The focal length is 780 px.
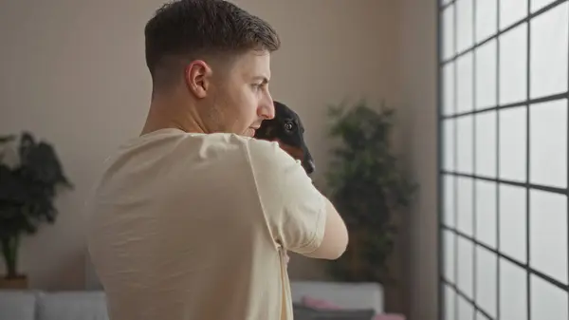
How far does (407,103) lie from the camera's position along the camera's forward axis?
438 cm

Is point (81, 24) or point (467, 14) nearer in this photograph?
point (467, 14)

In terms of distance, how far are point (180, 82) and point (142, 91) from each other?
3596mm

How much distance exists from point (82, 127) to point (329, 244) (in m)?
3.77

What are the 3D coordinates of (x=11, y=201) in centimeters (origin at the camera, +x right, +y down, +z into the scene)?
(-146, 22, 417)

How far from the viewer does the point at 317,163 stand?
4477mm

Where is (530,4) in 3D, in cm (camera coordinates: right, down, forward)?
(77, -49, 244)

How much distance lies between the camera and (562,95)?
7.00 ft

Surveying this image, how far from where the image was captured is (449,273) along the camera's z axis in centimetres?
366

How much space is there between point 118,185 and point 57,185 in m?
3.72

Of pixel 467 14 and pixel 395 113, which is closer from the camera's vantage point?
pixel 467 14

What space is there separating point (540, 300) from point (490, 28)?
1068 millimetres

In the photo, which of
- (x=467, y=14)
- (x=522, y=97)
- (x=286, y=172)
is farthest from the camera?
(x=467, y=14)

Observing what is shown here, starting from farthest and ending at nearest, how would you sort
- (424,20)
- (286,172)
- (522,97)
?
(424,20)
(522,97)
(286,172)

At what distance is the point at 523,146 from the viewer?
253 cm

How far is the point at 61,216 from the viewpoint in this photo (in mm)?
4488

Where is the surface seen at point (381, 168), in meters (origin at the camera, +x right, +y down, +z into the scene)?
(0.51, 0.04, 4.08)

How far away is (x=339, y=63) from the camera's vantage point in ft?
14.7

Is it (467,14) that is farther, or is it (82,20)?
(82,20)

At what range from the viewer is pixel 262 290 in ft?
2.83

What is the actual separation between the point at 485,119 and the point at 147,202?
2351 millimetres

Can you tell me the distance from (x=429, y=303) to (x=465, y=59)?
4.41 feet

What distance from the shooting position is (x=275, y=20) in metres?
4.44
